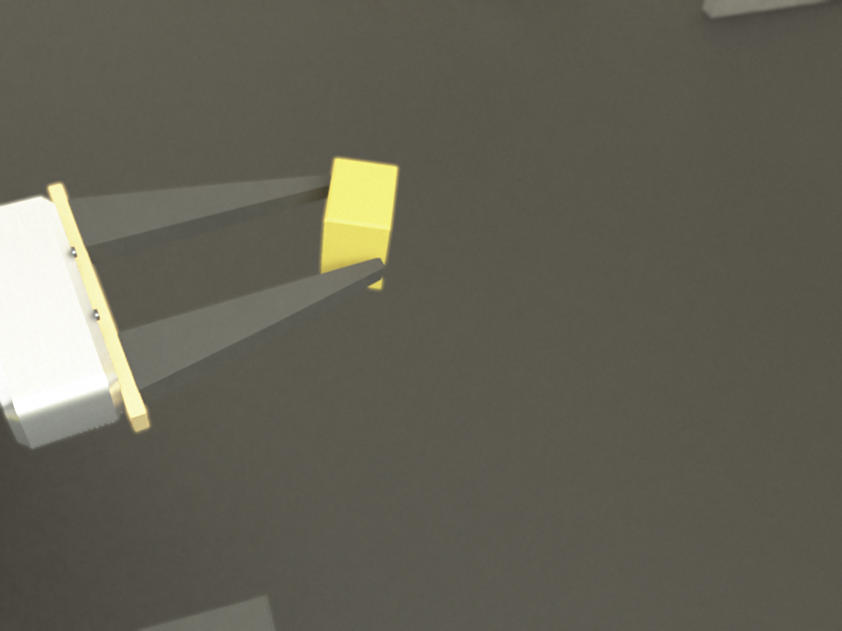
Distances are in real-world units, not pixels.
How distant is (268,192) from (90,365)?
12.1cm

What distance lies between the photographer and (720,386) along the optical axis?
1815 mm

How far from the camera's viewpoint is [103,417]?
36.7 cm

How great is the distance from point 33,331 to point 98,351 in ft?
0.086

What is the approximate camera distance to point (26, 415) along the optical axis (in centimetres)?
34.5

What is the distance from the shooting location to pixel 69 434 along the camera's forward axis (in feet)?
1.199

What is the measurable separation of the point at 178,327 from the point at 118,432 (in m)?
1.395

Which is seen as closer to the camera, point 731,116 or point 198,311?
point 198,311

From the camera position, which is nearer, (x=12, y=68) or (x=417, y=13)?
(x=12, y=68)

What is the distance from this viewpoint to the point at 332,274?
409 mm

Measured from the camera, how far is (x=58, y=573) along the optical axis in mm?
1499

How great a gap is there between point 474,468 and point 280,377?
0.411 metres

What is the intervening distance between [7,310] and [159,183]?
74.04 inches

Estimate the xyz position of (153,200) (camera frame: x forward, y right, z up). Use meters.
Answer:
(0.420, -0.119, 0.051)

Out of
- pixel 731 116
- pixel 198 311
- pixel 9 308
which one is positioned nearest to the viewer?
pixel 9 308

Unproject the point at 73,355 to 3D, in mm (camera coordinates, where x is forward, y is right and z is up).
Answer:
(356, -131, -15)

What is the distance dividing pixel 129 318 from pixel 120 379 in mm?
1583

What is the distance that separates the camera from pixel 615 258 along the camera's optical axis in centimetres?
205.2

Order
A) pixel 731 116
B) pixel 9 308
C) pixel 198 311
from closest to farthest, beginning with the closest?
pixel 9 308 < pixel 198 311 < pixel 731 116

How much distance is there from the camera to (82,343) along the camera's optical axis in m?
0.360

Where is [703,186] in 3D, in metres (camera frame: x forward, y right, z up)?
(2.237, 0.671, 0.307)

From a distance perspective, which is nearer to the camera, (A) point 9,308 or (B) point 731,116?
(A) point 9,308

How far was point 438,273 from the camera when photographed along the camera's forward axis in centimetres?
199.9
